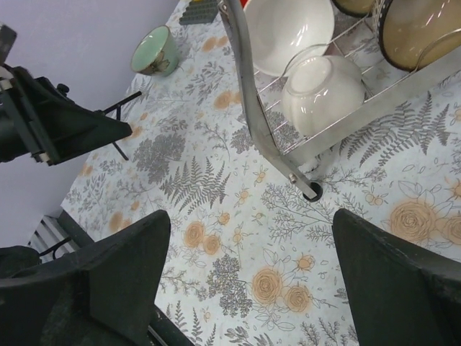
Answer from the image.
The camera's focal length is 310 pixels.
Input: Do you know how far the fingertips are from the white bowl at pixel <323, 93>? In centimeters, please. Roughly is fine. Format: JSON
Output: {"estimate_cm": 21}
